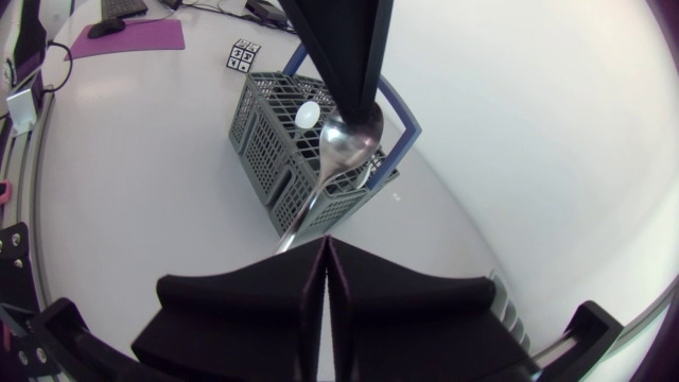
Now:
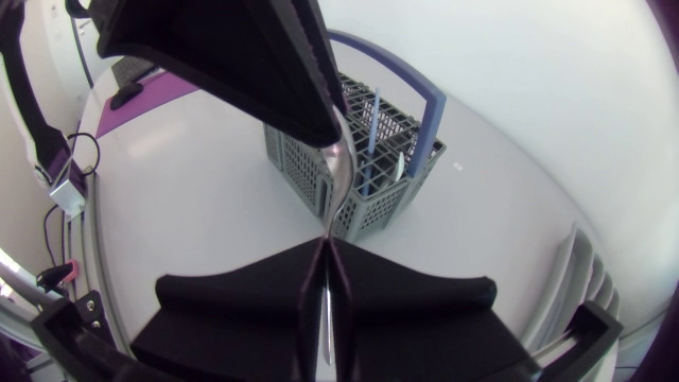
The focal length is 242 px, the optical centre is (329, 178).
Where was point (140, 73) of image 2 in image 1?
[127, 12]
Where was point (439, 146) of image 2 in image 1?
[395, 171]
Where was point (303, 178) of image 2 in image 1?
[265, 165]
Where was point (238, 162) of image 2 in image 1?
[198, 133]
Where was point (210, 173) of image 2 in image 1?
[169, 135]
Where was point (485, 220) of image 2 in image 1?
[413, 248]
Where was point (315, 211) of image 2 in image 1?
[265, 200]
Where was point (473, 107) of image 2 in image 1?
[420, 150]
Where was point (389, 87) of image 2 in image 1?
hidden
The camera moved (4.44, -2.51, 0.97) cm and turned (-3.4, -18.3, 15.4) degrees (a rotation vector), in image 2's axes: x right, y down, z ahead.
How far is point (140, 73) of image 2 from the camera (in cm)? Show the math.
Match in image 1: (127, 12)
Lens distortion: too large to triangulate
Estimated depth ≈ 57.8 cm
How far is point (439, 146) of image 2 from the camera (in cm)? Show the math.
Match in image 1: (395, 171)
Lens distortion: too large to triangulate
Estimated depth ≈ 27.6 cm
